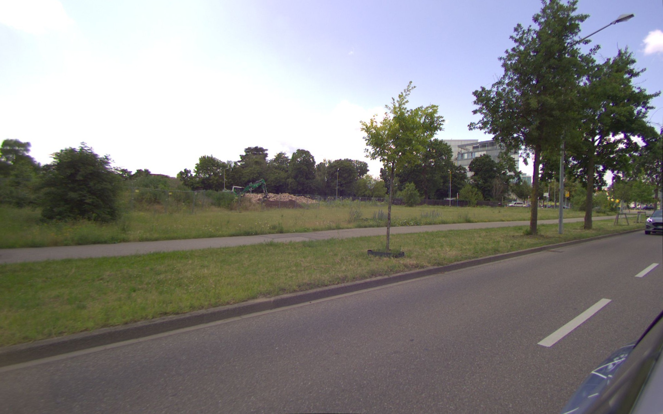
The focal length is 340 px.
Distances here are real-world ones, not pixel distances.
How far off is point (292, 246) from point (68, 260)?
5458 mm

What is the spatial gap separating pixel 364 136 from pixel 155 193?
25869 millimetres

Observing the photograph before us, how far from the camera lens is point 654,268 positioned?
8.46m

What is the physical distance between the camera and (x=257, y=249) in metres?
9.68

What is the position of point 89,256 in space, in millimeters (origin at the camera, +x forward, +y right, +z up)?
(7882, -5471, -1185)

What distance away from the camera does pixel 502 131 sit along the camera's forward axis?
15784mm

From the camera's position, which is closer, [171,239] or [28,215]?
[171,239]

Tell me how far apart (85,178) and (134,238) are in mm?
5251

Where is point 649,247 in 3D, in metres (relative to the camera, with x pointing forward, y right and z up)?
(12.91, 12.12, -1.62)

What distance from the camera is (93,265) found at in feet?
23.5

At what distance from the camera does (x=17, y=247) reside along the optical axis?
923 cm

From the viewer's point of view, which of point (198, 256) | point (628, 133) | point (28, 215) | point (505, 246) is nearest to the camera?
point (198, 256)

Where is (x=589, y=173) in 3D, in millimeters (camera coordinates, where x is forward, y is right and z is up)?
(23521, 18001, 1969)

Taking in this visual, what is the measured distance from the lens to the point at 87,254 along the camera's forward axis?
8492 millimetres

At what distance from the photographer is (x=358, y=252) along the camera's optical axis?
30.8ft

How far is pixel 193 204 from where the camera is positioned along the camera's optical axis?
33453 mm

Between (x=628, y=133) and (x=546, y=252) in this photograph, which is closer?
(x=546, y=252)

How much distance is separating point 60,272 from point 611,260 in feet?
44.2

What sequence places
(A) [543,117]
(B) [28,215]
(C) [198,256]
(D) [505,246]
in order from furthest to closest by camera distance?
(B) [28,215] → (A) [543,117] → (D) [505,246] → (C) [198,256]

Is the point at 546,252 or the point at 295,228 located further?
the point at 295,228

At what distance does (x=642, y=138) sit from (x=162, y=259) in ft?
87.3

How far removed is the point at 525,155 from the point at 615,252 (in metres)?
6.88

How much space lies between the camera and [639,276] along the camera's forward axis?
7479 millimetres
